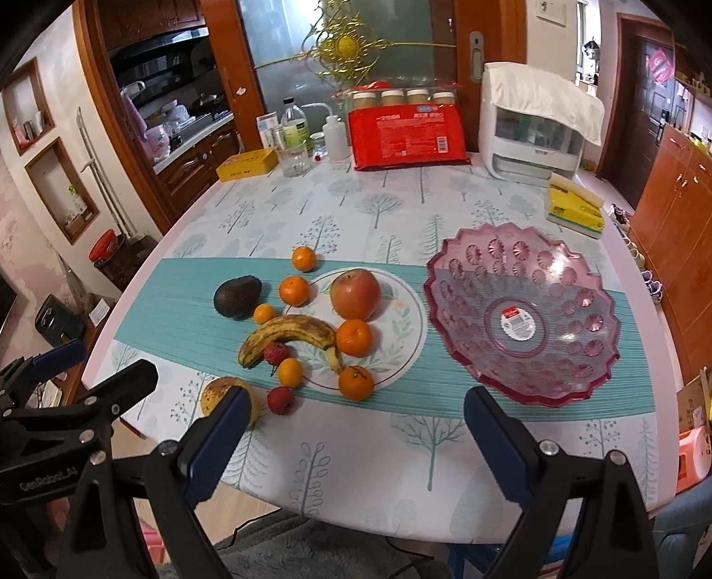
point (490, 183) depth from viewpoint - 58.3 cm.
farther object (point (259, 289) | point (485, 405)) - Point (259, 289).
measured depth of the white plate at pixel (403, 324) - 37.0 cm.
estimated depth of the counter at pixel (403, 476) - 24.6 cm.
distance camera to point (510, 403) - 27.6 cm.
